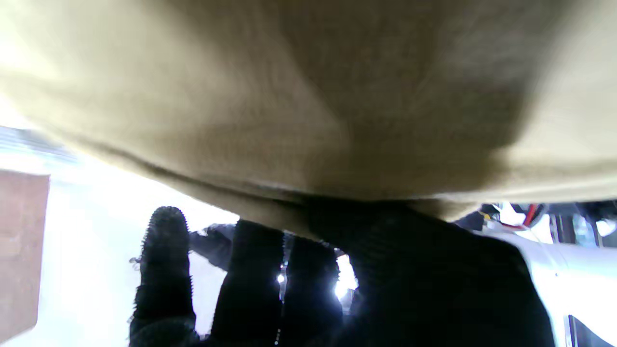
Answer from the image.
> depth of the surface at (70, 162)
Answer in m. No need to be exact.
0.46 m
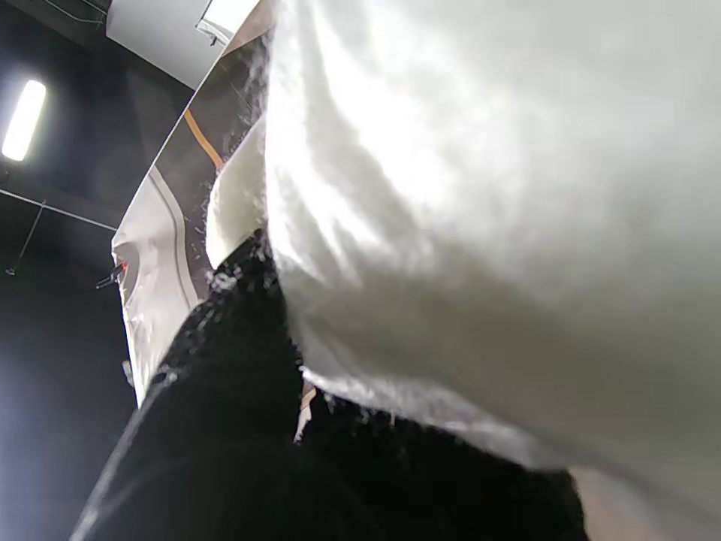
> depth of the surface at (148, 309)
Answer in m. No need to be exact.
0.98 m
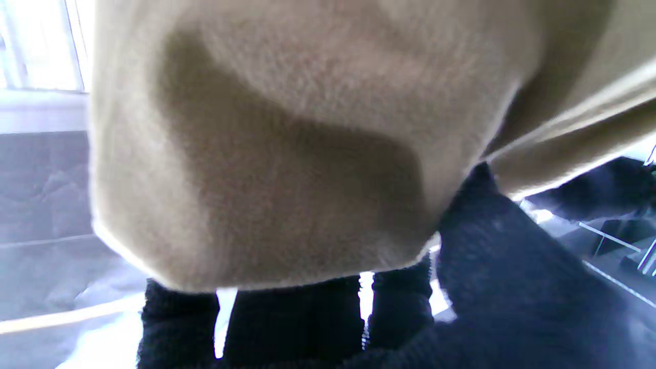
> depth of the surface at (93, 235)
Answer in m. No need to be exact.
0.47 m
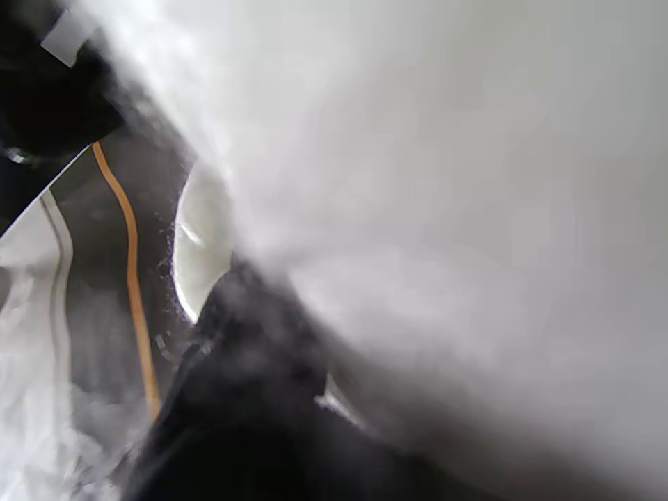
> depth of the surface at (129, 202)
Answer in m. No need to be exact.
0.87 m
